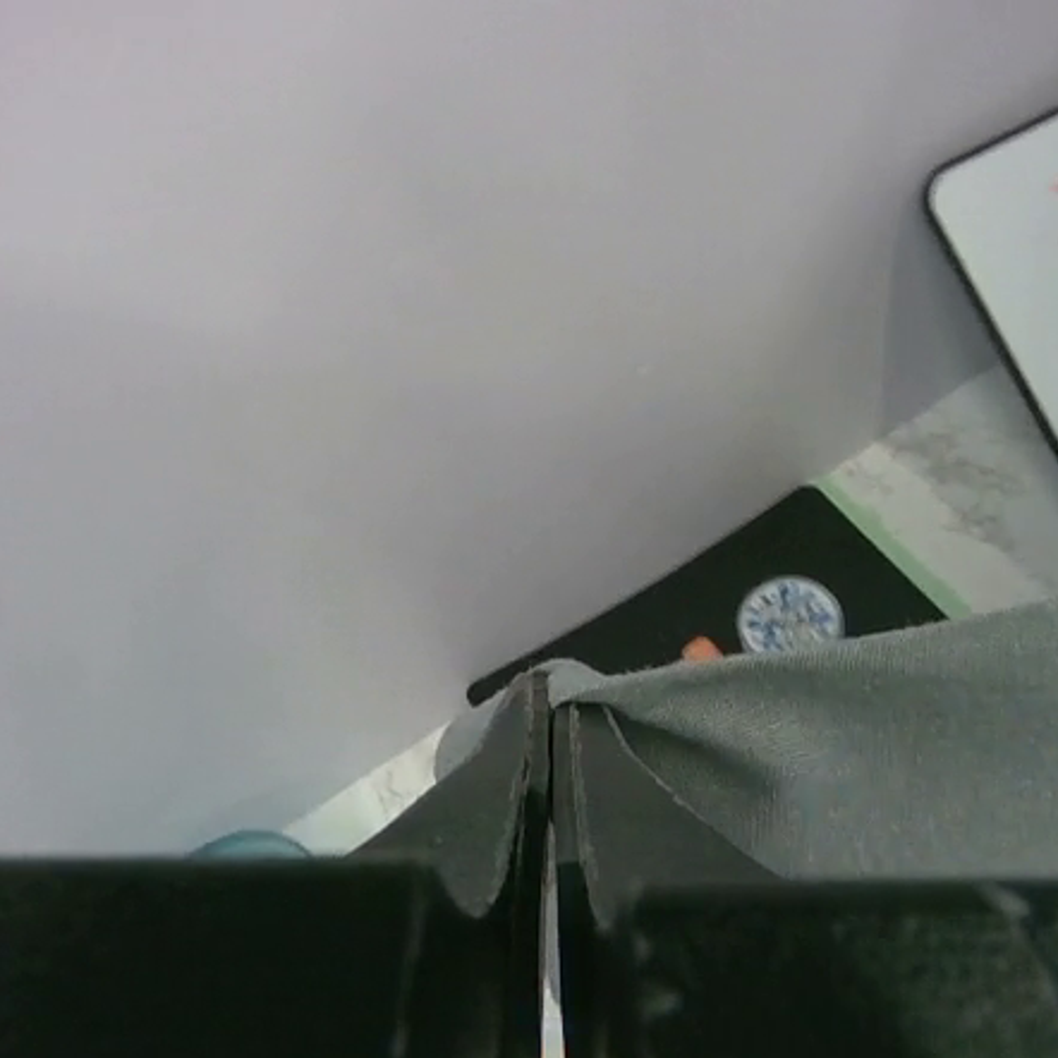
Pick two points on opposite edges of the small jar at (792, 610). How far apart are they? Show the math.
Actual span ≈ 6.2 cm
Edges: (738, 625), (835, 600)
Span in pixels = √((835 - 738)² + (625 - 600)²) = 100 px
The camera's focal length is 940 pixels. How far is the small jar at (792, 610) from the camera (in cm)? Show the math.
Depth = focal length × actual span / span in pixels = 940 × 6.2 / 100 = 58.3 cm
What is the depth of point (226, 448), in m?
0.461
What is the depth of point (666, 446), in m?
0.620
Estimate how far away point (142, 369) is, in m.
0.413
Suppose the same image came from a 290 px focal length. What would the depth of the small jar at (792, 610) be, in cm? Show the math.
Depth = focal length × actual span / span in pixels = 290 × 6.2 / 100 = 18.0 cm
